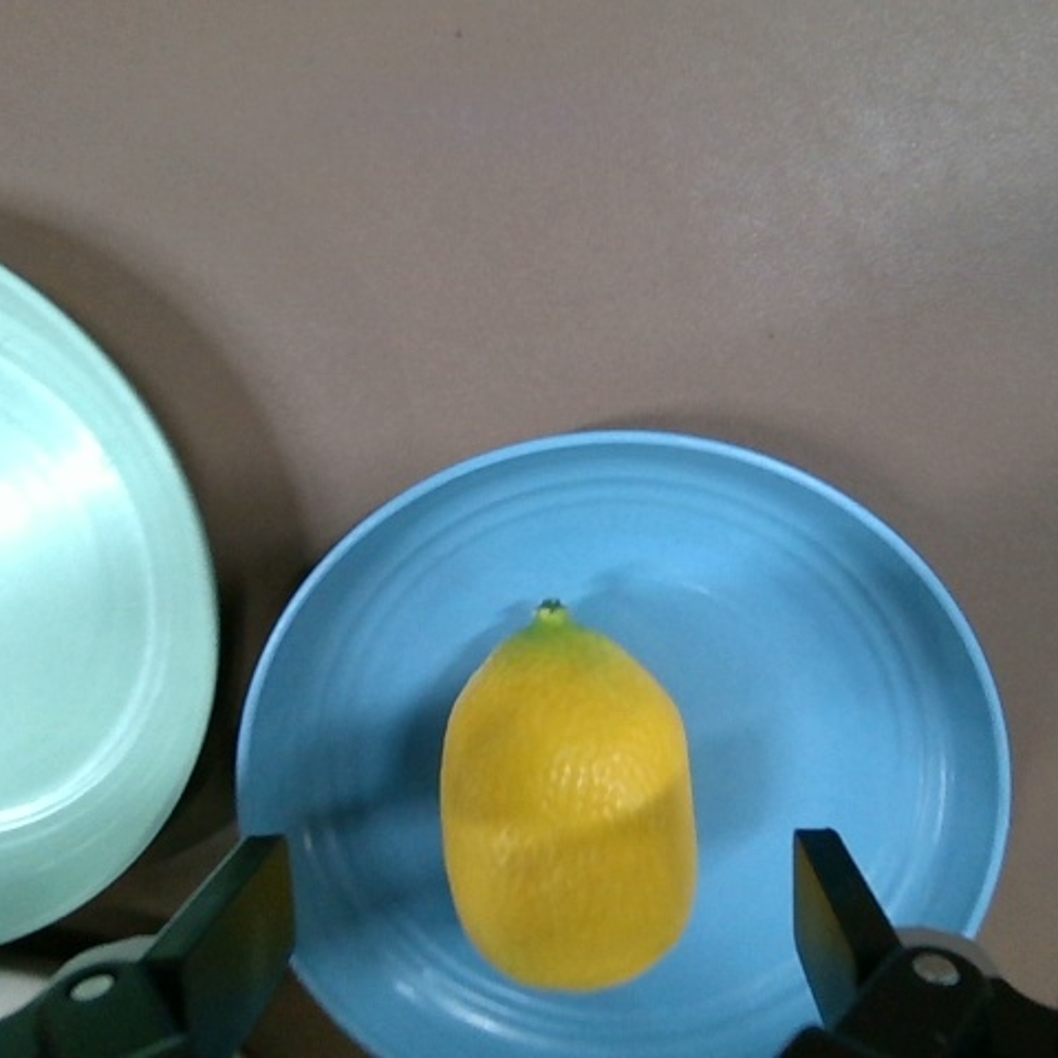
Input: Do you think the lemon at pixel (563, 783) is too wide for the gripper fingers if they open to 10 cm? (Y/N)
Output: N
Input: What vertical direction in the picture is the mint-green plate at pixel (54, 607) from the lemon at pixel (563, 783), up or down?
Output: up
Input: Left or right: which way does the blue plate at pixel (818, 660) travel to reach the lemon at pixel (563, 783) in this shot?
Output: left
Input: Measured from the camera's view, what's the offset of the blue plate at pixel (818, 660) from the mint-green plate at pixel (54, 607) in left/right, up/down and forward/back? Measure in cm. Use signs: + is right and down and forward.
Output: 20.1, 1.3, -0.5
